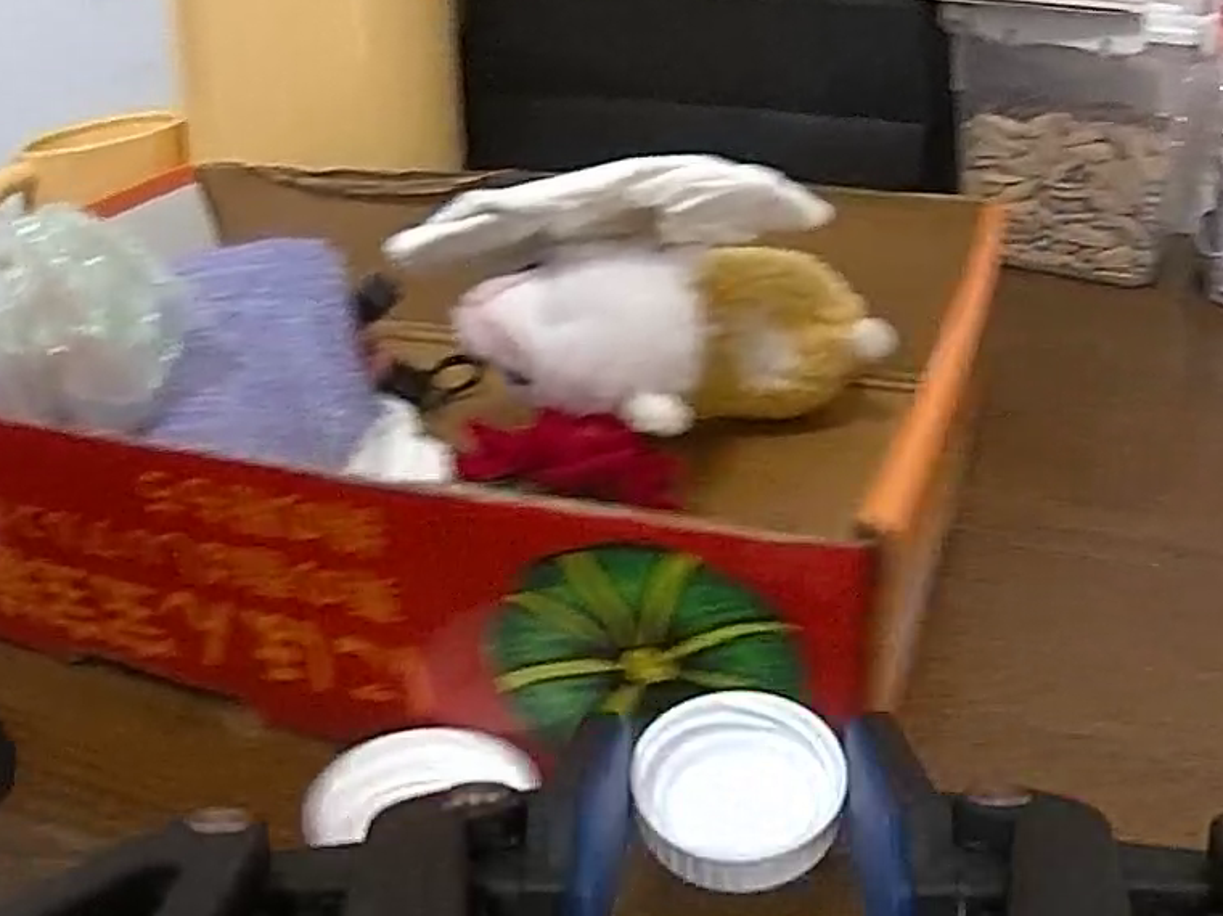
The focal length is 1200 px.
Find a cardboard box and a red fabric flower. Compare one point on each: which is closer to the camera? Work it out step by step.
Cardboard box: pixel (336, 603), depth ≈ 21.9 cm
Red fabric flower: pixel (569, 457), depth ≈ 28.1 cm
Depths: 21.9 < 28.1
Closer: cardboard box
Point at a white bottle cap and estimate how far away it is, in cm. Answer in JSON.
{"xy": [738, 785], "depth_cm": 12.4}
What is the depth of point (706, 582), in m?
0.192
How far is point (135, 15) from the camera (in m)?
0.826
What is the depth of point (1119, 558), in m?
0.314
